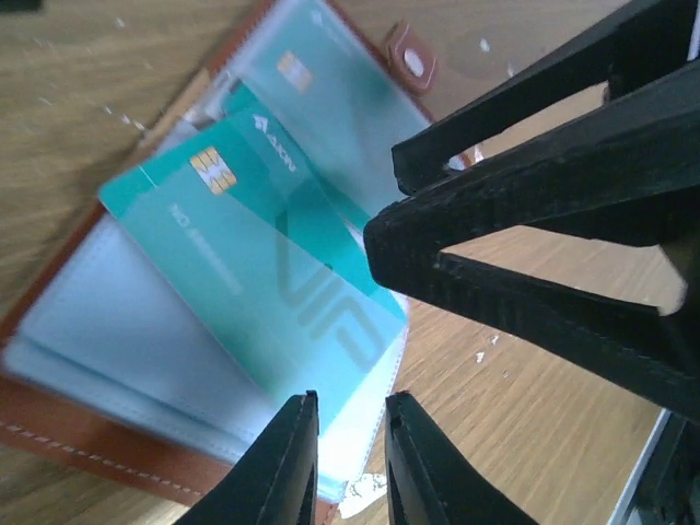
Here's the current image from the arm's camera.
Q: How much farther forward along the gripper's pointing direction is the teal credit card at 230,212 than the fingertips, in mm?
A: 38 mm
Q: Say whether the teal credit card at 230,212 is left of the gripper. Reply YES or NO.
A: YES
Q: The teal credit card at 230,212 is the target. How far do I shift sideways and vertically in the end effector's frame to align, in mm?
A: 32 mm left and 36 mm up
